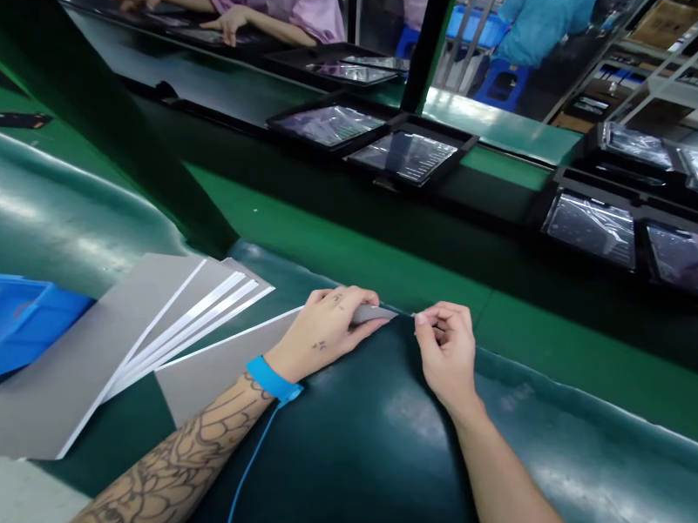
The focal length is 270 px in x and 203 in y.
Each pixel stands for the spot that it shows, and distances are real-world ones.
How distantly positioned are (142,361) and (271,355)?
168 mm

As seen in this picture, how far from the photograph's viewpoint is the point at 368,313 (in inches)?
13.66

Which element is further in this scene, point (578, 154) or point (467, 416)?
point (578, 154)

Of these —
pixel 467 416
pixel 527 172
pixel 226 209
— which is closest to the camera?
pixel 467 416

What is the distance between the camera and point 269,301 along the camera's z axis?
0.417 m

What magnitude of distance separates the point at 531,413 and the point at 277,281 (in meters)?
0.423

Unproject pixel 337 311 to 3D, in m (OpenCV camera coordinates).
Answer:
(-0.011, 0.073, 0.307)

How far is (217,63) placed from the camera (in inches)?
32.48

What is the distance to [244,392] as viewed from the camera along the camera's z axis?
0.292 m

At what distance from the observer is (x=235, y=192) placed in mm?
541

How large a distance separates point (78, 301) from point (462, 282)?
1.787 feet

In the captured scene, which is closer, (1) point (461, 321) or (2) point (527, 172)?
(1) point (461, 321)

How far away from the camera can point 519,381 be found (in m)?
0.341

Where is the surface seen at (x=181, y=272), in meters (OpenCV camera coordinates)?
(-0.232, 0.020, 0.429)

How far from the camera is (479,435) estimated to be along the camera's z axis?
10.78 inches

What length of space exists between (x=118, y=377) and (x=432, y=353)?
357mm

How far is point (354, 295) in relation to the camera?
1.040 feet

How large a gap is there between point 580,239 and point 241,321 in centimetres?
59.2

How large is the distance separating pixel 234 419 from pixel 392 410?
0.177m

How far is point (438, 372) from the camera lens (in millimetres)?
296

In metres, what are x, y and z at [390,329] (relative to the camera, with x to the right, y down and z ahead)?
(0.060, 0.129, 0.386)

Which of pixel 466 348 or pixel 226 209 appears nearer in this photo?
pixel 466 348

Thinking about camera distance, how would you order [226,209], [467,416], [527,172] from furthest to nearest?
[527,172] → [226,209] → [467,416]
